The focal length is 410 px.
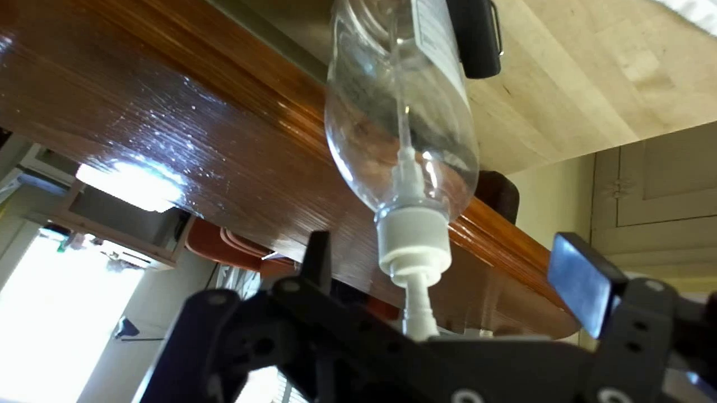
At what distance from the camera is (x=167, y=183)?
38.5cm

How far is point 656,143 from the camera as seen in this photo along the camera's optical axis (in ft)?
2.572

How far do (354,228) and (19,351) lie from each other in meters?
4.245

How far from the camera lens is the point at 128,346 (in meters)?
3.764

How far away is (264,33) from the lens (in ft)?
1.302

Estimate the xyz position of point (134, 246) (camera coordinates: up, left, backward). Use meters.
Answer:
(-0.341, 1.774, -3.223)

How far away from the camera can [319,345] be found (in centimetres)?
9.4

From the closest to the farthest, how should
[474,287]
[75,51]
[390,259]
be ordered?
1. [390,259]
2. [75,51]
3. [474,287]

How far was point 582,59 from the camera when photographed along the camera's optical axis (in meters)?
0.328

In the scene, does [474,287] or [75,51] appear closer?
[75,51]

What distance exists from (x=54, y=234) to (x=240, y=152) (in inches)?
144.11

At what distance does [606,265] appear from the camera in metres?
0.129

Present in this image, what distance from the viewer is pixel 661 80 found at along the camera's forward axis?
12.78 inches

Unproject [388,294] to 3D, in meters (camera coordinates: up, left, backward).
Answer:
(-0.120, -0.036, -0.541)

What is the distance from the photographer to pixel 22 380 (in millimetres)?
3350

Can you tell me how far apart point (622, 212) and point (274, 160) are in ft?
2.412

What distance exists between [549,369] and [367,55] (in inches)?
6.30

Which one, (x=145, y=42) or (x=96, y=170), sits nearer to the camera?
(x=145, y=42)

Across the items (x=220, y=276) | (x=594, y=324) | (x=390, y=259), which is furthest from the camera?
(x=220, y=276)

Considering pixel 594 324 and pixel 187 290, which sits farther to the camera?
pixel 187 290

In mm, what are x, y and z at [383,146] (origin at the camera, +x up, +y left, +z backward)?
(26, -10, -188)

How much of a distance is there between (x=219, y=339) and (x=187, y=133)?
0.721 feet

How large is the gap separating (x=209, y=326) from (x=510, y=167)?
0.451m
